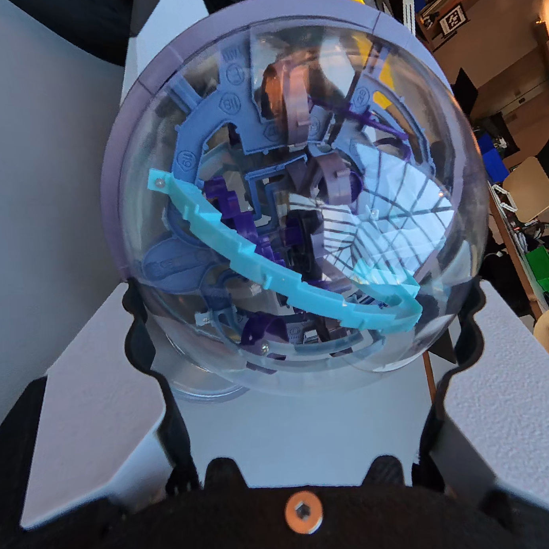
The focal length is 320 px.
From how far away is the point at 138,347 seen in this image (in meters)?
0.099

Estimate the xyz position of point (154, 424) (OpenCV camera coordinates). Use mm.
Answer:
(-24, 32, 69)

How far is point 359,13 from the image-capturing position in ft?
0.336

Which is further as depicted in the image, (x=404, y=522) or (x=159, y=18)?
(x=159, y=18)

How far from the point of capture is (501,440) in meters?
0.058

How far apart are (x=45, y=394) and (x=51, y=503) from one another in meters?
0.028

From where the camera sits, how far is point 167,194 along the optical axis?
0.110 m

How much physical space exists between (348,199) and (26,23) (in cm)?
24.9

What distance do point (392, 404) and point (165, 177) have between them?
1.003 feet

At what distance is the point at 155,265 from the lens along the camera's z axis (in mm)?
117

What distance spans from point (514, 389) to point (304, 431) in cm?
18.7

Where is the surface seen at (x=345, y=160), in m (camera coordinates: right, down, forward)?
(0.024, -0.035, 0.100)

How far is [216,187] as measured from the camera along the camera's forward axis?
0.353 ft

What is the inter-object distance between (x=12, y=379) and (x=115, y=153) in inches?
4.12

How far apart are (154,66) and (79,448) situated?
0.359 feet

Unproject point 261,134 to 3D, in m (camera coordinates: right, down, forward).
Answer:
(-0.003, -0.044, 0.105)

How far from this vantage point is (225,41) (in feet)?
0.345

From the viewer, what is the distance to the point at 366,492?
0.049 m

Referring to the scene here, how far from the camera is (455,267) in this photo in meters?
0.103
